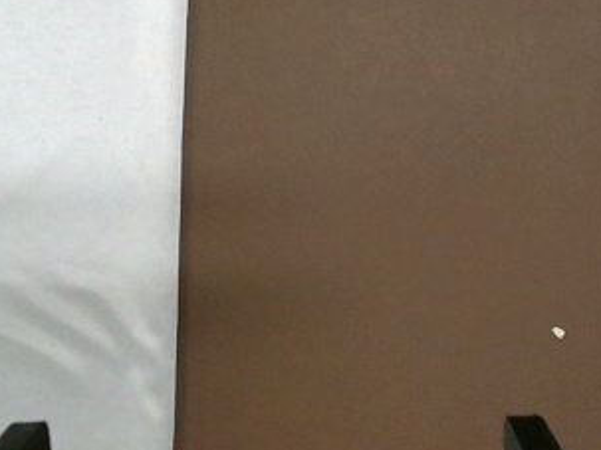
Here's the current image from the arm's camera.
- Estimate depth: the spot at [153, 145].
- Estimated at 0.588 m.
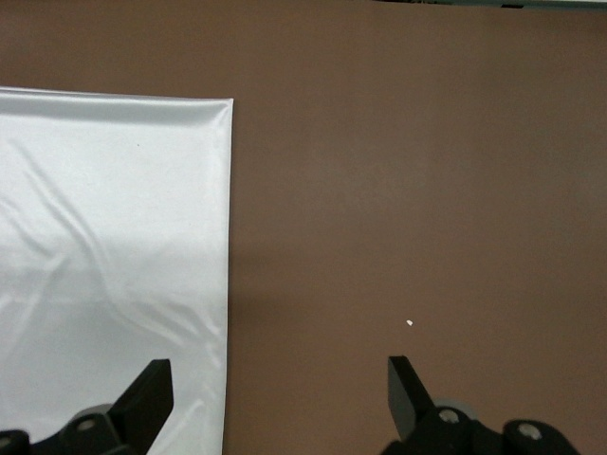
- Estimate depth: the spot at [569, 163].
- Estimated at 0.606 m.
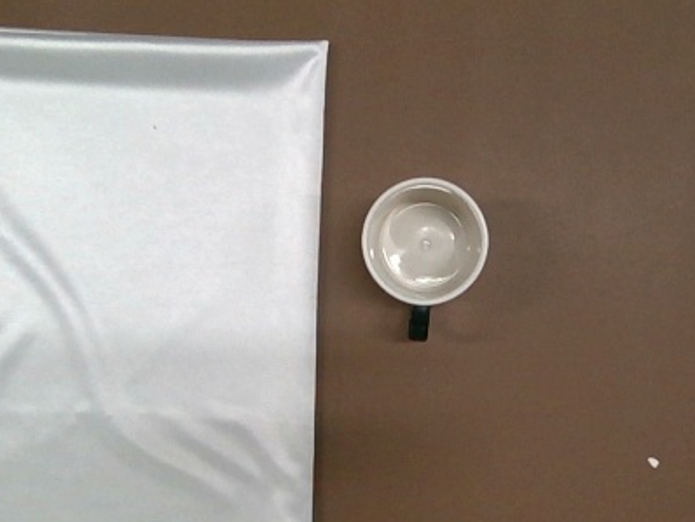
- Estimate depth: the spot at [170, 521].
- Estimated at 0.612 m.
